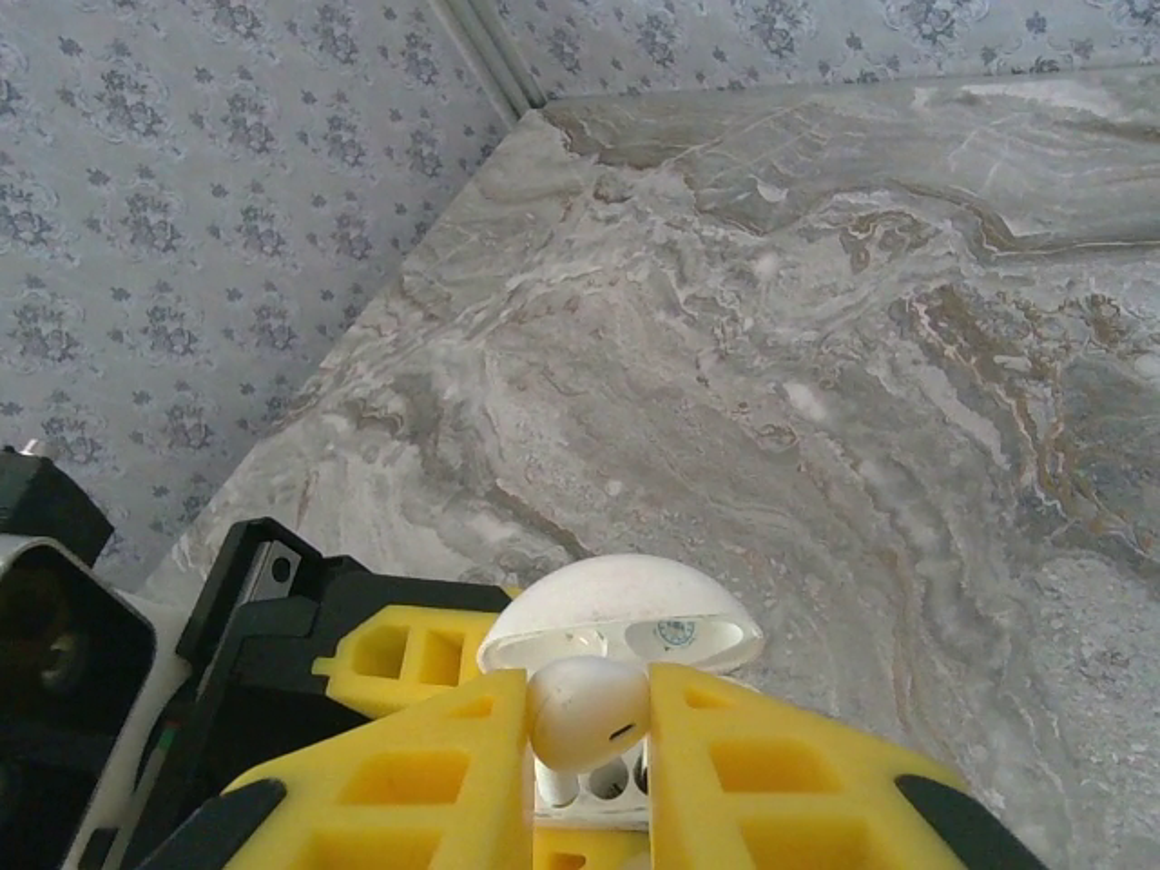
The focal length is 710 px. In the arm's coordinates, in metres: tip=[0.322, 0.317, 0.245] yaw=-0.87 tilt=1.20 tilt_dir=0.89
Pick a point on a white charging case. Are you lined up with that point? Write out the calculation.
White charging case: pixel (629, 608)
Spot straight below the gripper: (590, 703)
Offset right in the picture ≈ 0.002 m
Offset up in the picture ≈ 0.018 m
Picture right, in the arm's axes = (cos(yaw), sin(yaw)) = (cos(-0.87), sin(-0.87)) = (0.645, -0.764)
Picture up, in the arm's axes = (-sin(yaw), cos(yaw)) = (0.764, 0.645)
Move = offset right × picture right + offset up × picture up = 0.002 × (0.645, -0.764) + 0.018 × (0.764, 0.645) = (0.015, 0.010) m
Goal = tip + move = (0.322, 0.317) + (0.015, 0.010) = (0.337, 0.327) m
Length of the move = √(0.015² + 0.010²) = 0.018 m
Lined up (within 0.02 m)? 0.018 < 0.02, so yes
